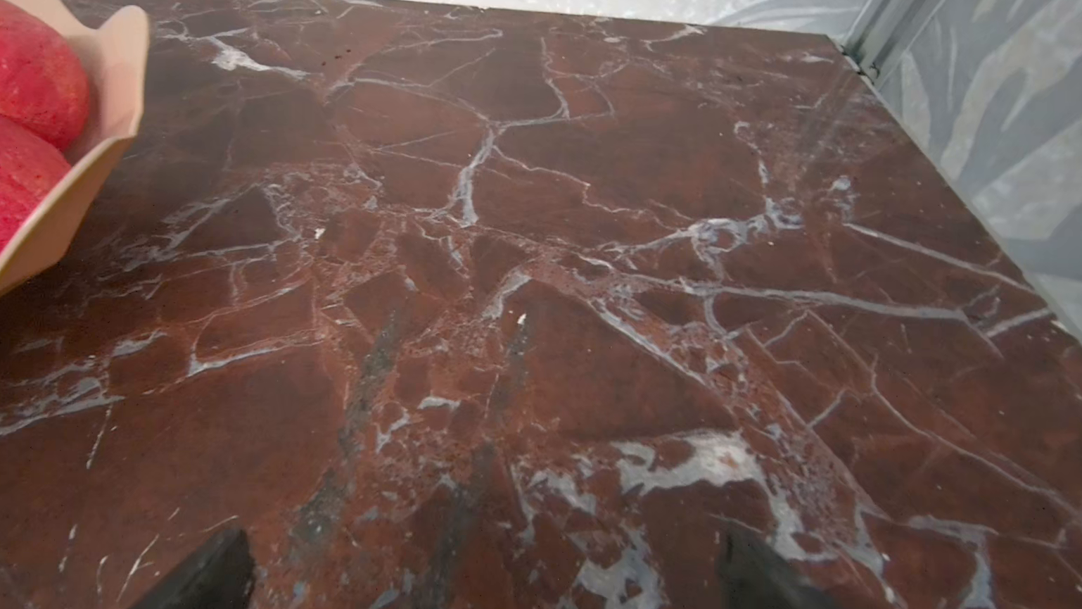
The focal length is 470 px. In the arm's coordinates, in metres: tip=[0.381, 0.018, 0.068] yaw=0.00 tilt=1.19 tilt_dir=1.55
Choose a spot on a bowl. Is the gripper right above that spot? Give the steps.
Bowl: pixel (112, 93)
Spot straight below the gripper: (473, 608)
Error right in the image ~ -0.161 m
Error up in the image ~ 0.164 m
Image right, in the arm's axes = (cos(yaw), sin(yaw)) = (cos(0.00), sin(0.00)) = (1.000, 0.000)
Image up, in the arm's axes = (-sin(yaw), cos(yaw)) = (0.000, 1.000)
Move = error right * image right + error up * image up = -0.161 * (1.000, 0.000) + 0.164 * (0.000, 1.000) = (-0.161, 0.164) m
Goal = tip + move = (0.381, 0.018) + (-0.161, 0.164) = (0.220, 0.182) m
Distance to move = sqrt((-0.161)**2 + 0.164**2) = 0.230 m
Lined up (within 0.02 m)? 0.230 >= 0.02, so no
